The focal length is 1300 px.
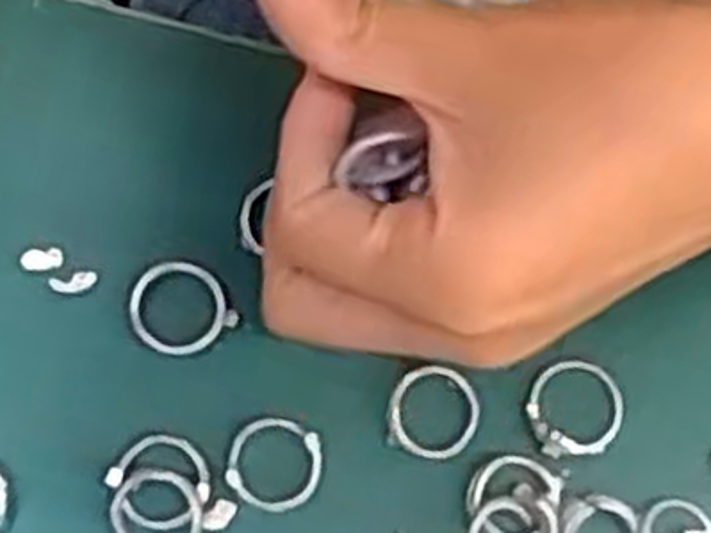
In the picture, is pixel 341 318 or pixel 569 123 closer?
pixel 569 123

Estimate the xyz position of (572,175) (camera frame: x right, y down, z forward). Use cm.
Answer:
(3.8, -1.6, 23.1)

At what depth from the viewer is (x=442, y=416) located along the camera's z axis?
0.298m

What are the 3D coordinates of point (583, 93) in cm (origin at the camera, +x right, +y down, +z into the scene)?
(4.1, -3.1, 23.4)

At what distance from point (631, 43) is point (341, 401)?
0.360 ft

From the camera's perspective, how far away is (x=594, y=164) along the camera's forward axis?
0.230 metres

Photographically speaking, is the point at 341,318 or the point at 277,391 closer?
the point at 341,318

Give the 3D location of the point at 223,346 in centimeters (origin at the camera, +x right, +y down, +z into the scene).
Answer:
(-3.0, 1.8, 29.7)

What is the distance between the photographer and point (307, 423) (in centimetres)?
29.6

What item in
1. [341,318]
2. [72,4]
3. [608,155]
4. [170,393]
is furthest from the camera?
[72,4]

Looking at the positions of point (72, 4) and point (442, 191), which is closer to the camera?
point (442, 191)

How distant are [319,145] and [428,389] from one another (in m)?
0.071

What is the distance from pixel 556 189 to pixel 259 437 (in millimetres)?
100

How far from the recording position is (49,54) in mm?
320

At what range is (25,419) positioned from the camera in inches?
11.52

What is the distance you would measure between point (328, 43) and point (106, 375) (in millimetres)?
102

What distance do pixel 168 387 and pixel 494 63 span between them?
0.109m

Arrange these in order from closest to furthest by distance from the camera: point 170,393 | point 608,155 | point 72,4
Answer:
point 608,155 → point 170,393 → point 72,4

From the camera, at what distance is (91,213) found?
12.10 inches

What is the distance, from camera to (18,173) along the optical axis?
1.013ft

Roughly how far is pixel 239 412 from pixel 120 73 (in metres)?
0.092

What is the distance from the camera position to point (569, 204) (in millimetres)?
229

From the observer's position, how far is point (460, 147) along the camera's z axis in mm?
238
